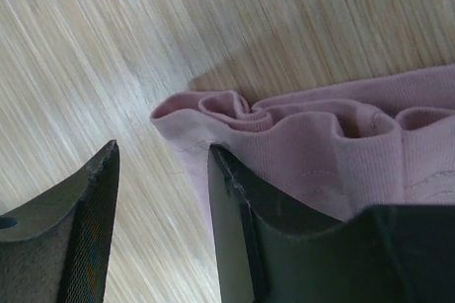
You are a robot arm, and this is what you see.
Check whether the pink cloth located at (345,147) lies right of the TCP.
Yes
